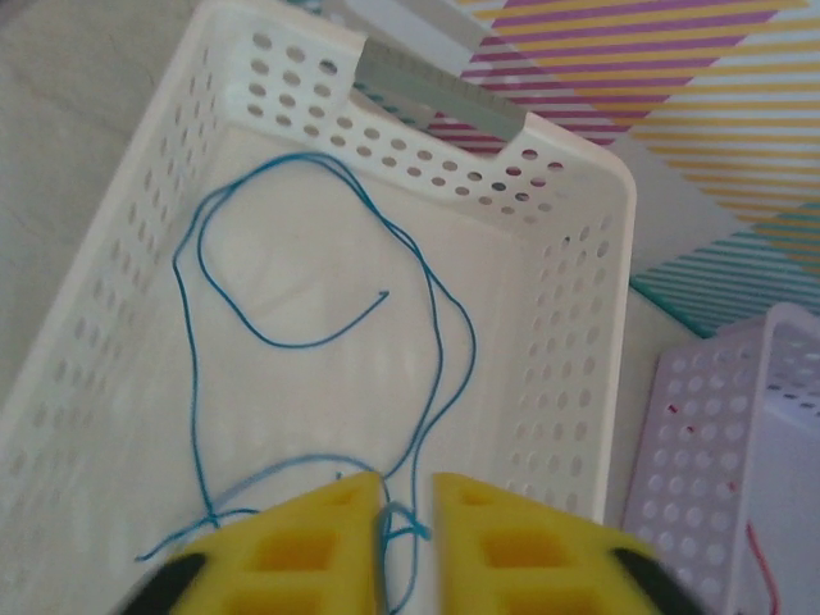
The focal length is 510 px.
Operator: Please estimate the fingertips' distance from the white basket near (x=570, y=309). Answer in cm.
Robot: Estimated at 18.4 cm.
